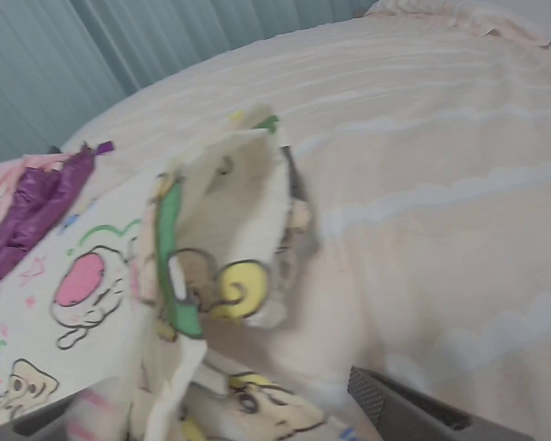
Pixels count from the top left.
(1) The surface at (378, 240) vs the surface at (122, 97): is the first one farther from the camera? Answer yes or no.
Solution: no
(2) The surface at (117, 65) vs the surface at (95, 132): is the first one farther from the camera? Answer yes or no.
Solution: yes
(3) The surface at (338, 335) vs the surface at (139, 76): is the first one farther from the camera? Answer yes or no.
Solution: no
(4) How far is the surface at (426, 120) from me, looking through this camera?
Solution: 169 millimetres
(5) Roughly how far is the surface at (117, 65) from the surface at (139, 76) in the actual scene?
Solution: 151 millimetres
